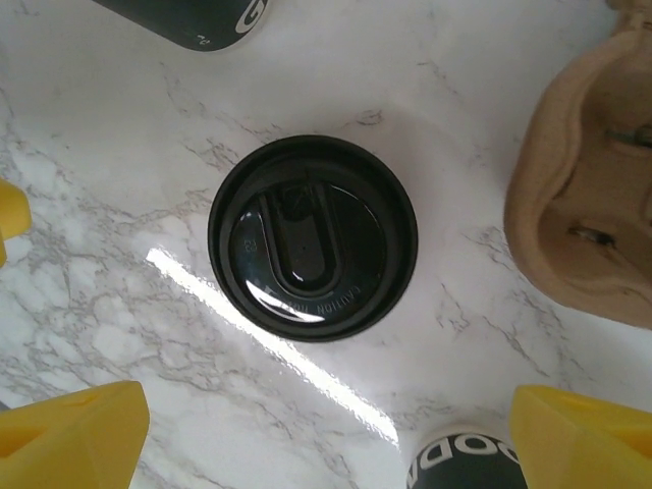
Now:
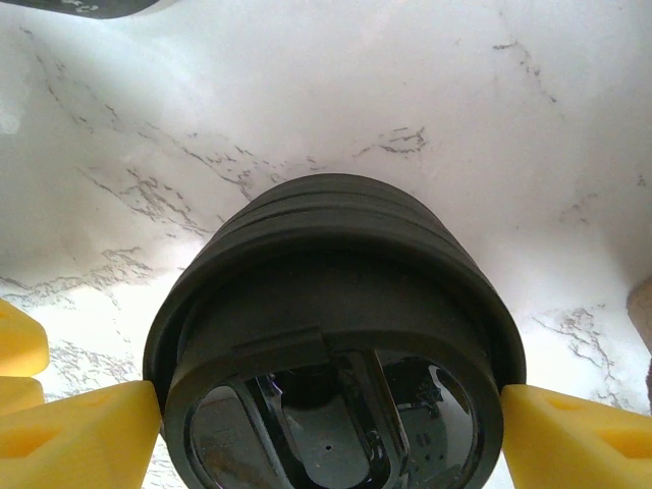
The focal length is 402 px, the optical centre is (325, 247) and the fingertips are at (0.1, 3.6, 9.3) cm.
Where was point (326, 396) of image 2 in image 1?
[305, 215]
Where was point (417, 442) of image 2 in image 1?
[350, 249]
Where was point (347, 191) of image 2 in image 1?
[332, 137]
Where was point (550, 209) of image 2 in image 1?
[461, 158]
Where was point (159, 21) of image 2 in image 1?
[238, 53]
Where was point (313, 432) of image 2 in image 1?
[296, 237]
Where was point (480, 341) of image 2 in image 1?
[388, 207]
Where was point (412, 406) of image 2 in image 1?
[348, 224]
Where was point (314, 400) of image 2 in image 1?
[298, 217]
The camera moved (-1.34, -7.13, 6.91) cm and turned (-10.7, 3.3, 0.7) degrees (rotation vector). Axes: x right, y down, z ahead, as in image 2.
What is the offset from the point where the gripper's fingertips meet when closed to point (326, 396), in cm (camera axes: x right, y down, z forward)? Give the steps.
Match in image 1: (305, 215)
Lens distortion: small
With the camera's turn undone = (305, 215) rotated by (10.7, -3.3, -0.7) degrees = (280, 137)
Parallax in y = 137 - 396 = -259 px
Pixels from centre = 137 - 247 = -110 px
Depth = (focal length * move down - pixels from centre * move ahead) / parallax = (402 * (-7.13) - (-110) * 6.91) / (-259) = (-2866.26 - (-760.1)) / (-259) = -2106.16 / (-259) = 8.1 cm
Right of the camera = (x - centre x) * depth / focal length = (326 - 325) * 8.1 / 402 = 0.0 cm
Down from the camera = (y - centre y) * depth / focal length = (396 - 247) * 8.1 / 402 = 3.0 cm
From the fingertips = (right, down, depth) - fingertips = (0.0, 3.0, 8.1) - (0.1, 3.6, 9.3) = (-0.1, -0.6, -1.2) cm
Between the fingers? maybe
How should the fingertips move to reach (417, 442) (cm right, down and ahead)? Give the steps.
Match in image 1: (350, 249)
Lens distortion: small
With the camera's turn undone = (350, 249) rotated by (10.7, -3.3, -0.7) degrees = (327, 173)
Parallax in y = 173 - 442 = -269 px
Pixels from centre = 173 - 247 = -74 px
Depth = (focal length * move down - pixels from centre * move ahead) / parallax = (402 * (-7.13) - (-74) * 6.91) / (-269) = (-2866.26 - (-511.34)) / (-269) = -2354.92 / (-269) = 8.8 cm
Right of the camera = (x - centre x) * depth / focal length = (417 - 325) * 8.8 / 402 = 2.0 cm
Down from the camera = (y - centre y) * depth / focal length = (442 - 247) * 8.8 / 402 = 4.3 cm
From the fingertips = (right, down, depth) - fingertips = (2.0, 4.3, 8.8) - (0.1, 3.6, 9.3) = (1.9, 0.7, -0.5) cm
Between the fingers? yes
